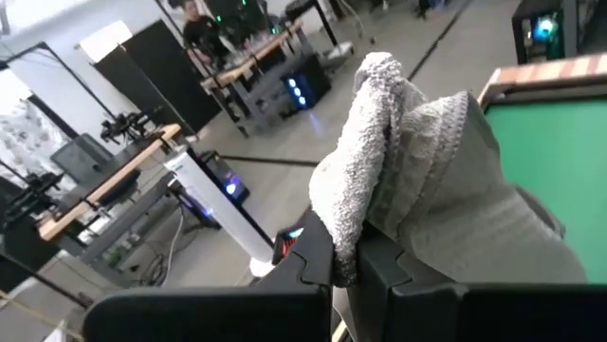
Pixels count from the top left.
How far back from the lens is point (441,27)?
3.71 metres
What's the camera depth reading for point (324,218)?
0.09 metres
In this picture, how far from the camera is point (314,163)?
2.80 metres
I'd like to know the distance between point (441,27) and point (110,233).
4.15 metres
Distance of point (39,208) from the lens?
2.51 metres
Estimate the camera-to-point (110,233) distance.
2.50 metres
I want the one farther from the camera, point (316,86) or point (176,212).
Point (316,86)
